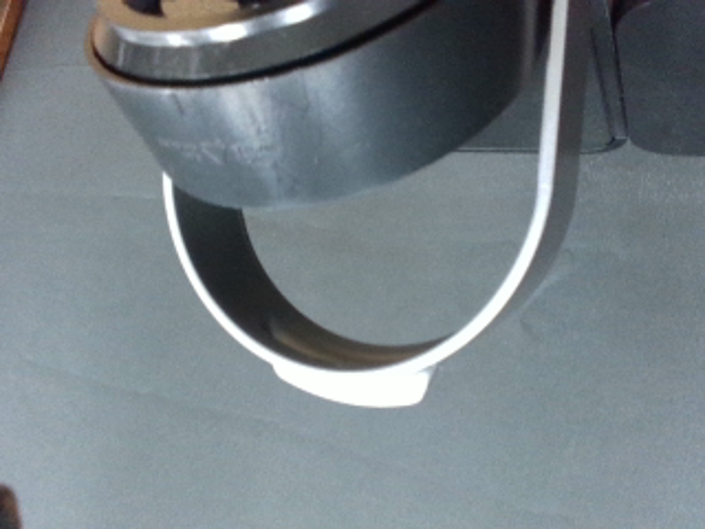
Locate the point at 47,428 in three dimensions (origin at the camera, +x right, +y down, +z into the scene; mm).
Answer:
(-239, 125, 512)

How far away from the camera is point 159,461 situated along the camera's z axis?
0.465 m

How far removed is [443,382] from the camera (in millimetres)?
401

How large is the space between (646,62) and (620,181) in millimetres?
176

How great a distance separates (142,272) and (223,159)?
39.7 centimetres

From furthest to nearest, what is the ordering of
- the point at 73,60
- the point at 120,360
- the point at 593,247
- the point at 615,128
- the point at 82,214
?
the point at 73,60
the point at 82,214
the point at 120,360
the point at 593,247
the point at 615,128

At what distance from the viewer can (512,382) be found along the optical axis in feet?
1.258

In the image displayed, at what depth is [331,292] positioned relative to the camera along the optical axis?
17.91 inches

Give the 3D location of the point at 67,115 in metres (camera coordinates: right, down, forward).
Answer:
(-0.263, -0.131, 0.602)

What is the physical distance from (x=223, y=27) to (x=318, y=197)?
1.52 inches

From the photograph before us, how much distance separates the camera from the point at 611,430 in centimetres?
35.8

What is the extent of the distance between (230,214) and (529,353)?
22.0 centimetres

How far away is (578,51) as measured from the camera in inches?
6.56

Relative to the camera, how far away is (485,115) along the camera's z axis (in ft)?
0.484

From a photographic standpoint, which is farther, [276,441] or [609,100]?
[276,441]

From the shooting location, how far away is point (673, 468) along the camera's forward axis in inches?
13.52

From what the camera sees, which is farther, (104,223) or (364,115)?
(104,223)

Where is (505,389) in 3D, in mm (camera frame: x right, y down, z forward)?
(81, 72, 384)

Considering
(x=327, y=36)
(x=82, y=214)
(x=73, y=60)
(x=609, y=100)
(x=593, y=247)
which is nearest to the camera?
(x=327, y=36)

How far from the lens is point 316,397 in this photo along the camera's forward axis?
1.435 feet

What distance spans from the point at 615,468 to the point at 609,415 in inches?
1.06

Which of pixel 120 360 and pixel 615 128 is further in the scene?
pixel 120 360
